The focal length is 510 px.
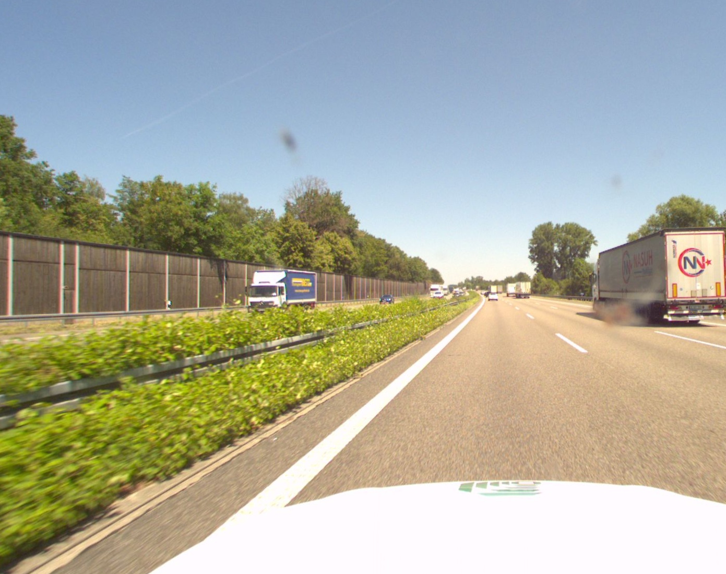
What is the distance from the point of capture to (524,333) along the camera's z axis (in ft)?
60.0

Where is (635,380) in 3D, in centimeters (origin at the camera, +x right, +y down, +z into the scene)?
(457, 157, 769)

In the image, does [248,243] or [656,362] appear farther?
[248,243]

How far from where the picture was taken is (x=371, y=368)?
36.9ft

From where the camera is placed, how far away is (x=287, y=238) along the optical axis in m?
72.0

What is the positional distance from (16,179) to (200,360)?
217 ft

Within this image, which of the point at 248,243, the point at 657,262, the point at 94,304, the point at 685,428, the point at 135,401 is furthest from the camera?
the point at 248,243

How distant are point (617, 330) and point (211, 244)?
37206 millimetres

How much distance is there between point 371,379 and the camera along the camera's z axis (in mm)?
9384

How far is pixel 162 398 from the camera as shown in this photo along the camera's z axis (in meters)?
5.64

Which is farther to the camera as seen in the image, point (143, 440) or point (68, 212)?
point (68, 212)

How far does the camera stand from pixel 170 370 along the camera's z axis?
7.24 m

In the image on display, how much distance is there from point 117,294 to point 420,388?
33600 millimetres

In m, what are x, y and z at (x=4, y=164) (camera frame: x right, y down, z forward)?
(-30.42, -10.76, 54.96)

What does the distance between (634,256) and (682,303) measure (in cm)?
627

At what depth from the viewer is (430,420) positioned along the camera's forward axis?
20.0ft

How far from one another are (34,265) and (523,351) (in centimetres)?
2863

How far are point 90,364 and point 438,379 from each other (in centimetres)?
509

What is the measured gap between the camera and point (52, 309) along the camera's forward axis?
33279mm

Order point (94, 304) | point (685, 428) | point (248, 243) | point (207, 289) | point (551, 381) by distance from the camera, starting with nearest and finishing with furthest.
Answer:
point (685, 428) < point (551, 381) < point (94, 304) < point (207, 289) < point (248, 243)

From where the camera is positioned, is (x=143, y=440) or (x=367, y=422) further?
(x=367, y=422)

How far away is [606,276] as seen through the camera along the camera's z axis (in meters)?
29.5

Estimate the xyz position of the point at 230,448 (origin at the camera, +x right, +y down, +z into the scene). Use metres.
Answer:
(-1.27, 1.65, 5.75)
